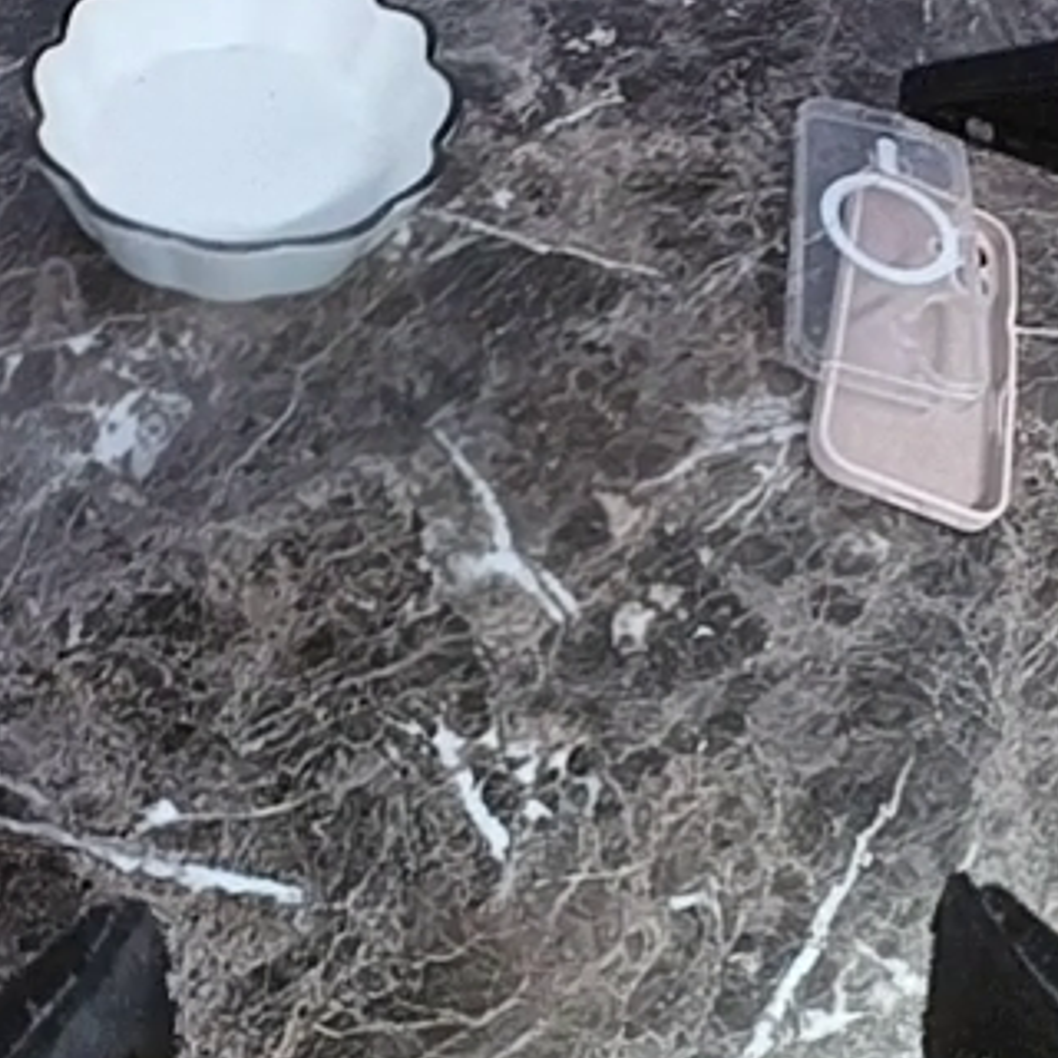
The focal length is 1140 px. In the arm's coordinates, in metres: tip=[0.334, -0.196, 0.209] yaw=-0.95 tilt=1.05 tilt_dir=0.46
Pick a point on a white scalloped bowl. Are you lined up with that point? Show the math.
White scalloped bowl: pixel (246, 120)
Where the gripper would land if it went straight down: (350, 1022)
Gap right in the image ≈ -0.058 m
Gap up in the image ≈ 0.282 m
Image right, in the arm's axes = (cos(yaw), sin(yaw)) = (cos(-0.95), sin(-0.95)) = (0.582, -0.813)
Image up, in the arm's axes = (-sin(yaw), cos(yaw)) = (0.813, 0.582)
Move = gap right × image right + gap up × image up = -0.058 × (0.582, -0.813) + 0.282 × (0.813, 0.582) = (0.196, 0.211) m
Goal = tip + move = (0.334, -0.196) + (0.196, 0.211) = (0.530, 0.015) m
Distance to move = √(0.196² + 0.211²) = 0.288 m
Lined up (within 0.02 m)? 0.288 ≥ 0.02, so no
